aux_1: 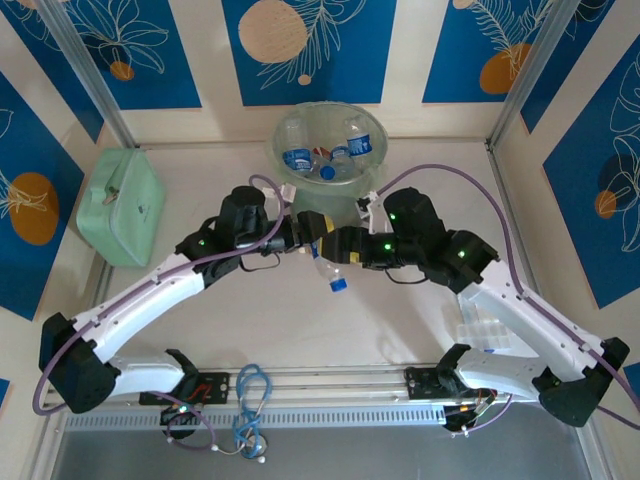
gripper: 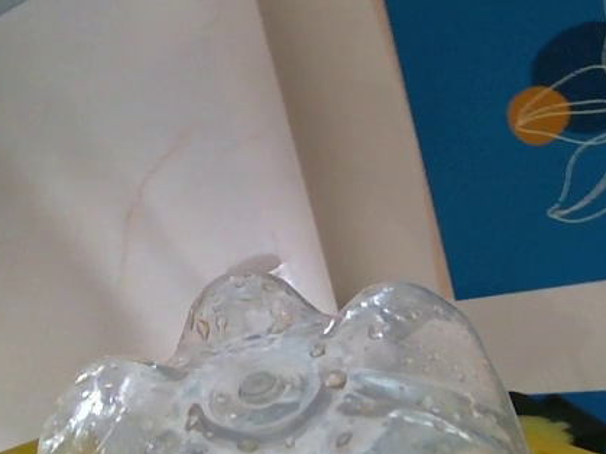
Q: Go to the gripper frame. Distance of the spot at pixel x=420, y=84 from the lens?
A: Approximately 665 mm.
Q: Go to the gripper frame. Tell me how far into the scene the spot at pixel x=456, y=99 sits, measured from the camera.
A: Approximately 650 mm.
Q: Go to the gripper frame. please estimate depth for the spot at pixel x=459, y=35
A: Approximately 638 mm.
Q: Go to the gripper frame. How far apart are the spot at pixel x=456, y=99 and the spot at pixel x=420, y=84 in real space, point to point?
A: Approximately 45 mm.
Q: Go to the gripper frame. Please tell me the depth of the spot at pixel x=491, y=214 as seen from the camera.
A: Approximately 653 mm.
